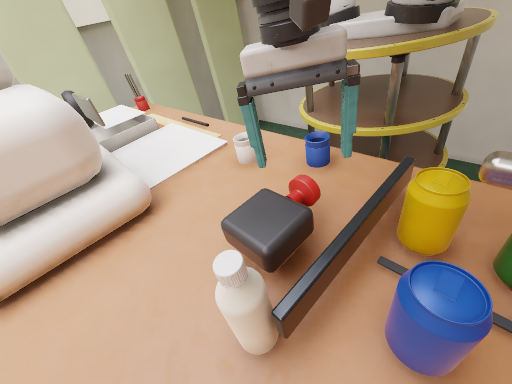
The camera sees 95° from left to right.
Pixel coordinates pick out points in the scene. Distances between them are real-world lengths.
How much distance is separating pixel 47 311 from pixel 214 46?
6.767 ft

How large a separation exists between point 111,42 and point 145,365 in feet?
6.75

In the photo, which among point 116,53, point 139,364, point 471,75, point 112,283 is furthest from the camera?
point 116,53

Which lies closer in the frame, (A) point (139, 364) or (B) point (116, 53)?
(A) point (139, 364)

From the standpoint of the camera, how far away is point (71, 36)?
1.33 m

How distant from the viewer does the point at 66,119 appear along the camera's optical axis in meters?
0.39

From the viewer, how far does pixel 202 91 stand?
7.342ft

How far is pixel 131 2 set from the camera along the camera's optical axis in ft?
4.79

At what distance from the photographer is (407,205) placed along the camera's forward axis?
0.29 meters

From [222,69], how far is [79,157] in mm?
1897

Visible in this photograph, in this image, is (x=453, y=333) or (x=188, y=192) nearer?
(x=453, y=333)

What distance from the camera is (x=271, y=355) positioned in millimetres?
258

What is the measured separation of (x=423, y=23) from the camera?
59.9 centimetres

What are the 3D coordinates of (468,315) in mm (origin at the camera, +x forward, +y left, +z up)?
(163, -146, -85)

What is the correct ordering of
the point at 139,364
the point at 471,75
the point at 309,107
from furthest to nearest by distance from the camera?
1. the point at 471,75
2. the point at 309,107
3. the point at 139,364

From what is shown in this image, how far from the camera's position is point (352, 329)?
26.2 cm

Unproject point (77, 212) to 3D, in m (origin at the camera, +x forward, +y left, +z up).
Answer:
(0.414, 0.312, -0.036)

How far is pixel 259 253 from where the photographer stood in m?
0.28

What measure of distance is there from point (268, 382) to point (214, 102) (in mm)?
2423

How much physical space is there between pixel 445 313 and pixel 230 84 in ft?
7.42

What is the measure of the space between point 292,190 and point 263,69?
18.2cm

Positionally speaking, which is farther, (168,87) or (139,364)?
(168,87)

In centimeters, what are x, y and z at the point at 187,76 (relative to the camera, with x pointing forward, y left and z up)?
(184.6, 53.4, 90.0)
